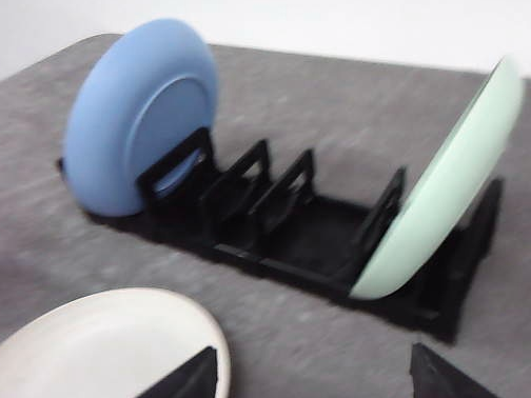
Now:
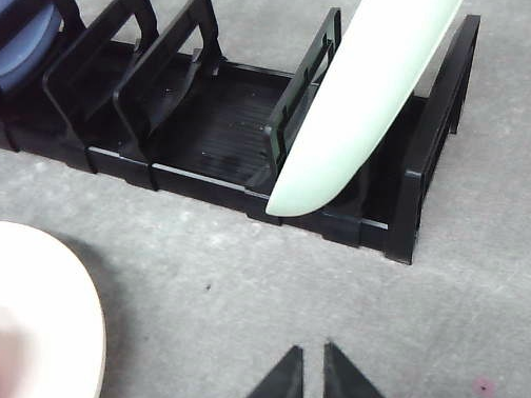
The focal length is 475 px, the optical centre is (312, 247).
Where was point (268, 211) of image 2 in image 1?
[352, 293]
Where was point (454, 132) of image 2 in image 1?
[486, 255]
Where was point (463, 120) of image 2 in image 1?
[492, 248]
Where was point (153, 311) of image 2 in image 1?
[255, 364]
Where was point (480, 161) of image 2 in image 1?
[507, 278]
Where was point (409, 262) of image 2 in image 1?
[452, 345]
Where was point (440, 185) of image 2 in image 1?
[476, 292]
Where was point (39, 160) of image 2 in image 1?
[176, 251]
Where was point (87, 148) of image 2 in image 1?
[215, 245]
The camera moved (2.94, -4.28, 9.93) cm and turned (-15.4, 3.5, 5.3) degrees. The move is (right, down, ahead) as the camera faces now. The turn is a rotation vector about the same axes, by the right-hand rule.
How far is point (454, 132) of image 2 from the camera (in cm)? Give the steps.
In image 1: (486, 255)
Lens distortion: small
With the camera's turn undone = (486, 255) rotated by (15.4, -3.5, -5.3) degrees = (453, 111)
Shift in y = 111 - 132 = -21 px
Pixels from centre = 111 - 247 = -136 px
Depth = (focal length * move down - pixels from centre * move ahead) / shift = (475 * (-4.28) - (-136) * 9.93) / (-21) = (-2033 - (-1350.48)) / (-21) = -682.52 / (-21) = 32.5 cm
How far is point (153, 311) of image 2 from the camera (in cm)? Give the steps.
In image 1: (255, 364)
Lens distortion: small
With the camera's turn undone = (255, 364) rotated by (15.4, -3.5, -5.3) degrees = (232, 241)
Shift in x = 232 - 153 = 79 px
Pixels from centre = 232 - 312 = -80 px
Depth = (focal length * move right - pixels from centre * move ahead) / shift = (475 * 2.94 - (-80) * 9.93) / 79 = (1396.5 - (-794.4)) / 79 = 2190.9 / 79 = 27.7 cm
